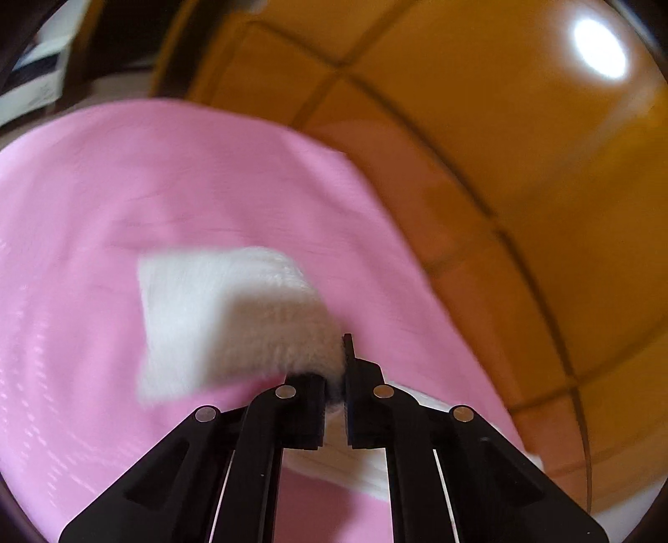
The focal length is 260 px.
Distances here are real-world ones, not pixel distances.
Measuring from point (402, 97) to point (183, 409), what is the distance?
45.2cm

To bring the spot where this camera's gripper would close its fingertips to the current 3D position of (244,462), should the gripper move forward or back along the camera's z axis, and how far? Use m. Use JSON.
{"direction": "back", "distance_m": 0.083}

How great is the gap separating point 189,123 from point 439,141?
343 millimetres

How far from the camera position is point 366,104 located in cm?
34.6

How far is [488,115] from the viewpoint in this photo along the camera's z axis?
10.40 inches

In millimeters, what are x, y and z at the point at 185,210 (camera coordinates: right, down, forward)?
(-131, -58, 197)

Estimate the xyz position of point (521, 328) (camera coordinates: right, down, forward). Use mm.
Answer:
(328, 91, 351)

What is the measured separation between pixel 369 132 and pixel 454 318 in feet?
1.132

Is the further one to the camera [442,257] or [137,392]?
[442,257]

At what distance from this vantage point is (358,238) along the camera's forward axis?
0.335 m

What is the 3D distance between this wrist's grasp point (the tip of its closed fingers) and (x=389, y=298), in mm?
200

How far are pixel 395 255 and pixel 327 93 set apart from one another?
0.301m

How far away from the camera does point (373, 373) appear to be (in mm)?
91

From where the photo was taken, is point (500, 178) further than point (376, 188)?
No

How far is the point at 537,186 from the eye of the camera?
26.4cm

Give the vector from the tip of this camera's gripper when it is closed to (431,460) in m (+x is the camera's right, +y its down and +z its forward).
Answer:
(0.024, 0.010, -0.083)

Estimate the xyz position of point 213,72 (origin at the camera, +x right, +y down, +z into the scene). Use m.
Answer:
(-0.301, -0.514, 0.448)

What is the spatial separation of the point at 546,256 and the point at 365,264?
0.289 m

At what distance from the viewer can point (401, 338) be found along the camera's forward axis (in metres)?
0.293

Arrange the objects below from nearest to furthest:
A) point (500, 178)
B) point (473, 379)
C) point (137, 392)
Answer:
point (137, 392) < point (500, 178) < point (473, 379)

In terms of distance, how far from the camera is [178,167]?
8.14 inches

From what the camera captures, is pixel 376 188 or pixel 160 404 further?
pixel 376 188

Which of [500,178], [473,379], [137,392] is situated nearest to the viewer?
[137,392]

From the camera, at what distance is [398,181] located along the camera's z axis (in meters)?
0.376

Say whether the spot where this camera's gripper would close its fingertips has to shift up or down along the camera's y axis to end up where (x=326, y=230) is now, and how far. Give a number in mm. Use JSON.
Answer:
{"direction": "up", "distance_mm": 88}

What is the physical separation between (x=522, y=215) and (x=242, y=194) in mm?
376

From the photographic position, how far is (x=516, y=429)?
0.404m
